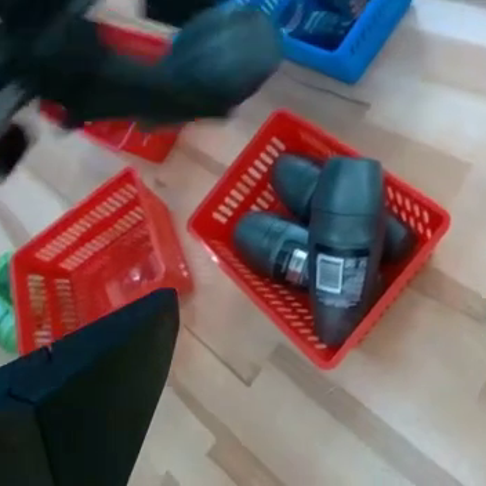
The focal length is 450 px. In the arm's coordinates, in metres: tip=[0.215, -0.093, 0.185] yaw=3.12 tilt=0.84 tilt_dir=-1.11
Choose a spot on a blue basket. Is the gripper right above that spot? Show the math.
Blue basket: at (338, 17)
Where the gripper would land: (467, 368)
Error right in the picture: about -0.062 m
Error up in the picture: about 0.274 m
Picture right, in the arm's axes = (cos(yaw), sin(yaw)) = (cos(3.12), sin(3.12)) = (-1.000, 0.022)
Picture up, in the arm's axes = (-sin(yaw), cos(yaw)) = (-0.022, -1.000)
Move = error right * picture right + error up * picture up = -0.062 * (-1.000, 0.022) + 0.274 * (-0.022, -1.000) = (0.056, -0.275) m
New position = tip + move = (0.215, -0.093) + (0.056, -0.275) = (0.271, -0.368) m
Length of the move = sqrt(0.056^2 + (-0.275)^2) = 0.281 m
Lined up (within 0.02 m)? 0.281 >= 0.02, so no
